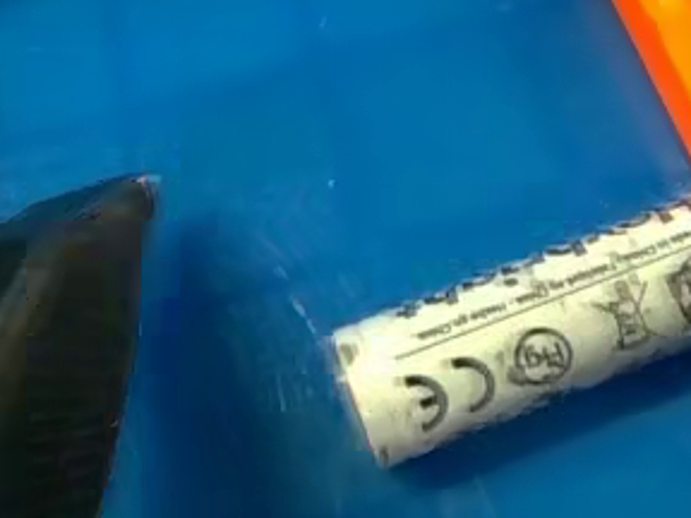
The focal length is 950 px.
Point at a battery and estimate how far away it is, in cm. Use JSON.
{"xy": [442, 365], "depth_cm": 8.9}
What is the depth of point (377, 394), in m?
0.088
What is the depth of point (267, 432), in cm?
10.1
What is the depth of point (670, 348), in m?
0.093
